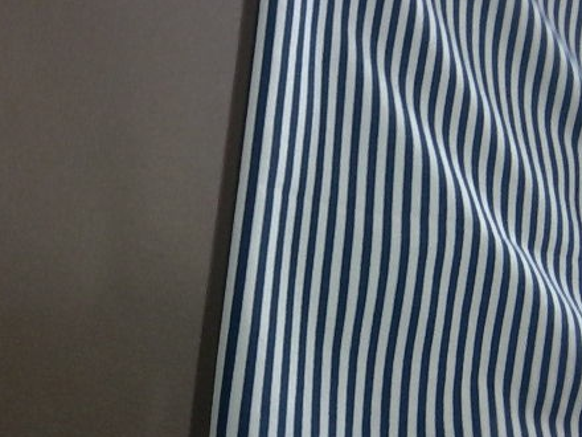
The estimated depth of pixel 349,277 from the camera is 0.203 m.
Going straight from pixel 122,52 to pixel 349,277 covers 0.101 m.
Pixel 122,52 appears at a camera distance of 0.186 m.
